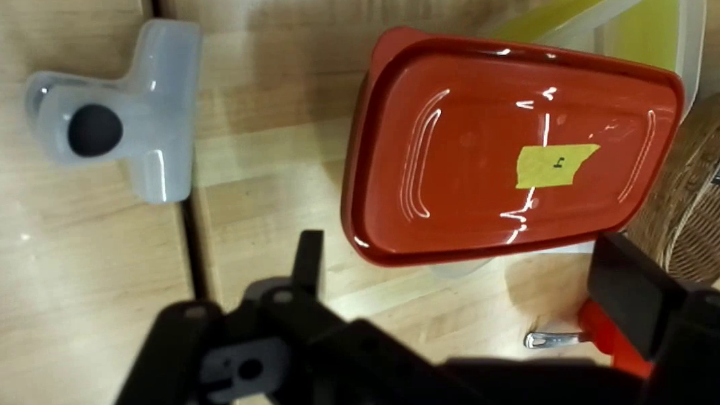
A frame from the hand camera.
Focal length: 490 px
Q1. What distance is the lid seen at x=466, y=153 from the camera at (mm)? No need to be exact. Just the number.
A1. 242

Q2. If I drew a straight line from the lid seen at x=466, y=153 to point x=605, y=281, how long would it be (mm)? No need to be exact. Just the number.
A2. 105

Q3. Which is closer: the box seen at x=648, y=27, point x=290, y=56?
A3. point x=290, y=56

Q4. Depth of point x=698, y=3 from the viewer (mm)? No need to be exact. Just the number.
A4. 305

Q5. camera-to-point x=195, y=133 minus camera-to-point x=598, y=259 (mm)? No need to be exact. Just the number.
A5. 102

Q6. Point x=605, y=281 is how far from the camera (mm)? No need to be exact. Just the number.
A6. 152

